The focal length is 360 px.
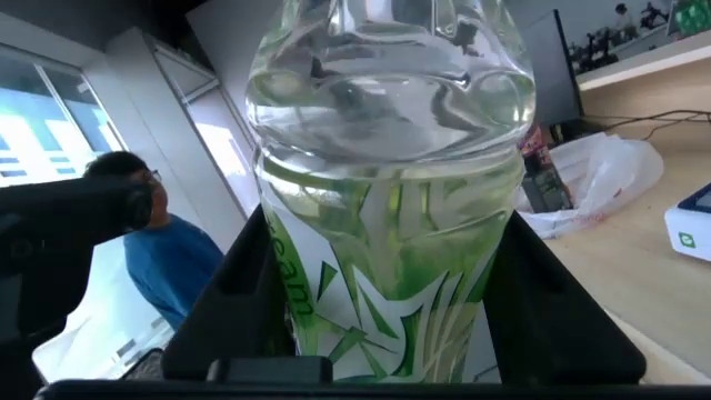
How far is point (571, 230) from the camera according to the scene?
0.577 meters

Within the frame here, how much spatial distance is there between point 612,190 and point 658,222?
0.145 m

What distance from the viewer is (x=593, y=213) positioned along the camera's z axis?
0.583m

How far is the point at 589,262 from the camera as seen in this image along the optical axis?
479 mm

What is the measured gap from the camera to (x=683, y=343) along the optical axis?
0.305 metres

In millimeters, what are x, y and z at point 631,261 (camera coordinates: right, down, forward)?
(330, 73, 430)

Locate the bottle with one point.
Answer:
[388,222]

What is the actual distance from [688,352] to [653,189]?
0.343 m

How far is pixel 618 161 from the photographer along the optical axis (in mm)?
610

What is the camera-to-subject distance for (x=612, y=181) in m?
0.606

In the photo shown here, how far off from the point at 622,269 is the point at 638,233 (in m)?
0.080

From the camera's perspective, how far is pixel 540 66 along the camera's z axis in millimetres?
1038

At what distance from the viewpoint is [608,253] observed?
1.540ft

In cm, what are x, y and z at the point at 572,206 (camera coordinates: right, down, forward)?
(39.7, 1.1, 65.9)
